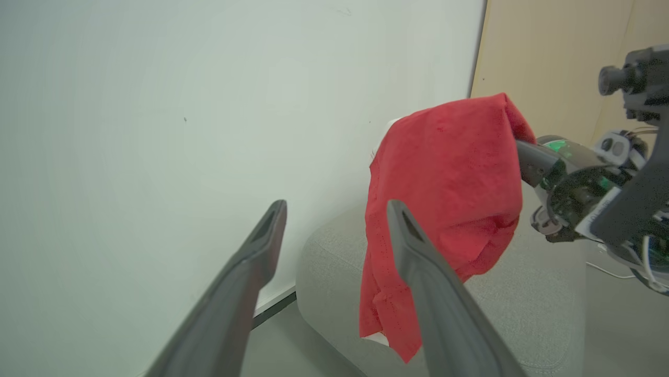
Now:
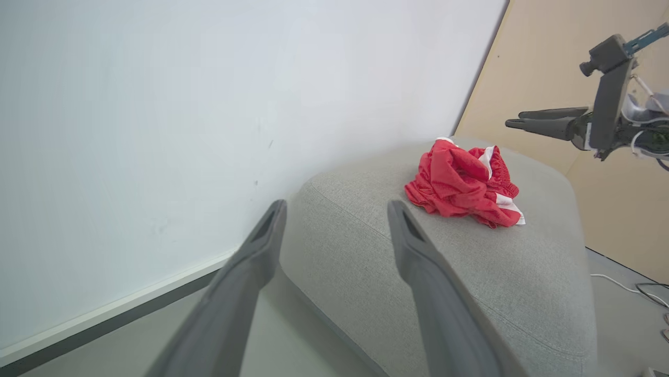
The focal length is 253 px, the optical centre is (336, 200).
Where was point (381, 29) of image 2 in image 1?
[356, 97]
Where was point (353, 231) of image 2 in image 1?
[348, 276]
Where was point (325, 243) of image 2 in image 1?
[328, 288]
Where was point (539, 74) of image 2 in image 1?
[524, 89]
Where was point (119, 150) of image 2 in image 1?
[164, 240]
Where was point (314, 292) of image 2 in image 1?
[327, 332]
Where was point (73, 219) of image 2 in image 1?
[136, 295]
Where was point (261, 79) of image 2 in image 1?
[261, 164]
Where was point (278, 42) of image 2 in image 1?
[270, 135]
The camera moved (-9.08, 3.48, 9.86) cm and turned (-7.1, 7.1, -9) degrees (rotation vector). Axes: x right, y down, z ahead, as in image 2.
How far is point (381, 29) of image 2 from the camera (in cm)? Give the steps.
Match in image 1: (356, 97)
Lens distortion: small
With the camera's turn undone = (356, 97) rotated by (7.1, -7.1, 9) degrees = (344, 61)
Disparity in x = 344 - 381 = -37 px
Pixels from centre = 344 - 336 = 8 px
Depth = (focal length * move right - pixels from centre * move ahead) / disparity = (253 * (-9.08) - 8 * 9.86) / (-37) = (-2297.24 - 78.88) / (-37) = -2376.12 / (-37) = 64.2 cm
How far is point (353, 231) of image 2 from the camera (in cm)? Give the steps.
Match in image 1: (348, 276)
Lens distortion: small
With the camera's turn undone = (348, 276) rotated by (7.1, -7.1, 9) degrees = (307, 242)
Disparity in x = 307 - 353 = -46 px
Pixels from centre = 307 - 336 = -29 px
Depth = (focal length * move right - pixels from centre * move ahead) / disparity = (253 * (-9.08) - (-29) * 9.86) / (-46) = (-2297.24 - (-285.94)) / (-46) = -2011.3 / (-46) = 43.7 cm
